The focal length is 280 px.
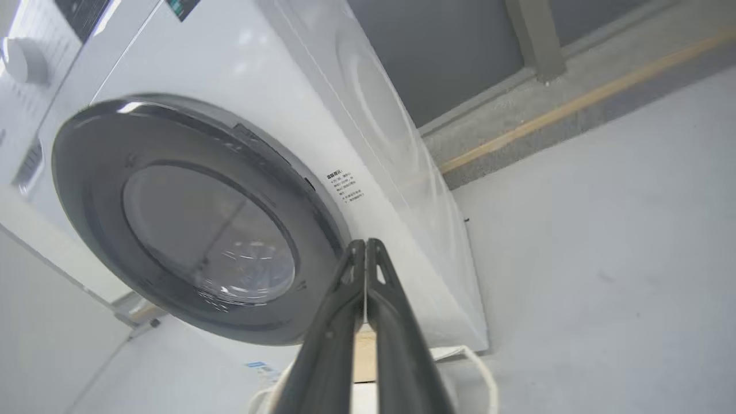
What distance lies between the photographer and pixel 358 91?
0.440m

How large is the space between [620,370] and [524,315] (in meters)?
0.193

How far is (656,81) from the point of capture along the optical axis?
0.821 m

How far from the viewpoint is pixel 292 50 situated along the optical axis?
0.305 meters

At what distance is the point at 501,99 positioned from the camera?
1.217 metres

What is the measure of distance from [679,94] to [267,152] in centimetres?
123.6

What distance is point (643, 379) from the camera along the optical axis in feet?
1.426

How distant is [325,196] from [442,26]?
1.163 m

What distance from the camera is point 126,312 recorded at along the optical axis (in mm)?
1945

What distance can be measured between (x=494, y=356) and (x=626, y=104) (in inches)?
36.06

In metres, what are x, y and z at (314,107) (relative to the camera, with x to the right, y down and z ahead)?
(-0.060, -0.139, 0.329)

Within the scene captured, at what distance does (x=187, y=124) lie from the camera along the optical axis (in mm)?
316

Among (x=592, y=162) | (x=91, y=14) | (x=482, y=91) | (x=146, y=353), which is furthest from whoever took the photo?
(x=146, y=353)

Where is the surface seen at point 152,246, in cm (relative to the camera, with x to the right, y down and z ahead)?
(-43.0, 3.8, 56.4)

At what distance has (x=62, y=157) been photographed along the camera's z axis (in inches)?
14.76

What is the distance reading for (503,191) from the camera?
38.40 inches

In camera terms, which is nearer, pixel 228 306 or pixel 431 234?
pixel 431 234

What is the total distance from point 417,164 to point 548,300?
0.421 m

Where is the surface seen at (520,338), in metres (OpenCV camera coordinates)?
(0.328, 0.236, 0.597)

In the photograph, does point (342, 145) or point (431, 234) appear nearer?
point (342, 145)

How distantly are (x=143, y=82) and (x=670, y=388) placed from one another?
2.827 feet

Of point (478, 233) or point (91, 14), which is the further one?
point (478, 233)

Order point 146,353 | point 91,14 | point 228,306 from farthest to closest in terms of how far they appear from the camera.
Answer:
point 146,353 > point 228,306 > point 91,14
